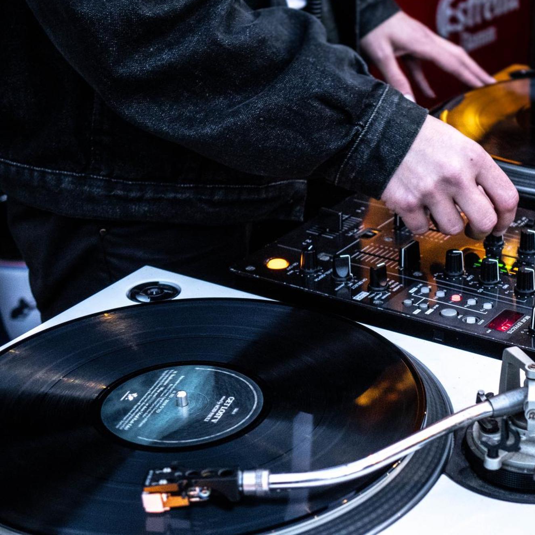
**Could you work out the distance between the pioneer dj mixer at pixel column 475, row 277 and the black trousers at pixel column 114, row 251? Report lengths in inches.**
14.6

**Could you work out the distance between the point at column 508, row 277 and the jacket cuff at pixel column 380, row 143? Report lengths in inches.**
5.8

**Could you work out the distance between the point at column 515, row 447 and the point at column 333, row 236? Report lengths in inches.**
13.7

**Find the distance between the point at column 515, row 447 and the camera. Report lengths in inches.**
36.2

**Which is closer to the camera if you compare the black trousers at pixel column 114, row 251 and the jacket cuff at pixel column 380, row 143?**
jacket cuff

